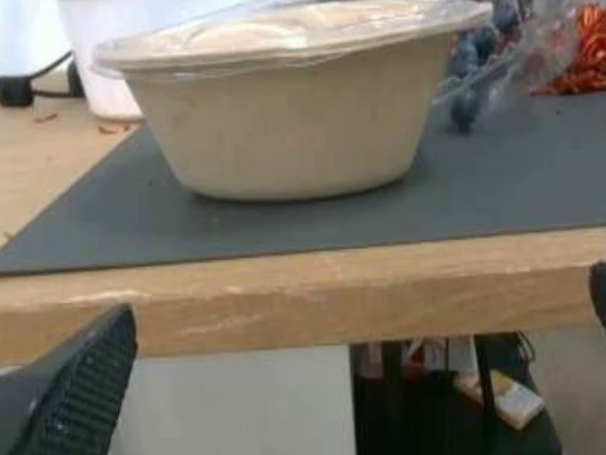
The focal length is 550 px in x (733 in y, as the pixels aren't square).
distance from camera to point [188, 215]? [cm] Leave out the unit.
29.4

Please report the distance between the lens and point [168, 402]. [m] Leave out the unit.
1.068

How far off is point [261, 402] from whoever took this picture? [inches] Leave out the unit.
41.6

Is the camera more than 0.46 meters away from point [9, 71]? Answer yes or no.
Yes

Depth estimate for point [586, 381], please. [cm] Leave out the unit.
140.3

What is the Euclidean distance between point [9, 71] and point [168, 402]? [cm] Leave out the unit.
52.2

